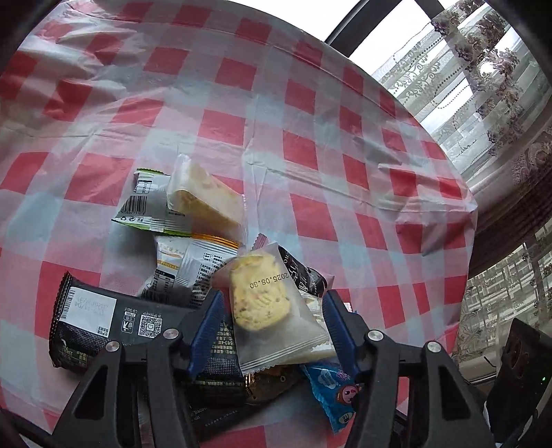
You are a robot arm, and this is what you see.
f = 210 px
Question: how far between the spot at pixel 339,144 and the spot at pixel 325,402
I need it in metres. Return JSON.
Answer: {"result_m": 0.352}

Question: Given 0.25 meters, is the spot at pixel 339,144 nearer the camera than that? Return JSON.
Answer: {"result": false}

Question: From where the camera stands, is the spot at pixel 135,248 or the spot at pixel 125,299 closer? Return JSON.
Answer: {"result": "spot at pixel 125,299"}

Question: Give the 3D distance separating the spot at pixel 247,281 and the spot at pixel 276,261. I need it in metres. Return JSON.
Answer: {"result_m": 0.025}

Question: How far is the spot at pixel 247,281 from where the picture was taken in metres? Return JSON.
Answer: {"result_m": 0.130}

Question: what depth is the spot at pixel 276,261 at
I need it in metres. Return JSON.
Answer: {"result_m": 0.143}

Question: Work out whether the spot at pixel 325,402 or the spot at pixel 376,266 is the more distant one. Return JSON.
Answer: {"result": "spot at pixel 376,266"}

Question: How far from the spot at pixel 376,266 is the spot at pixel 135,248 in metres? Return JSON.
Answer: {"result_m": 0.268}

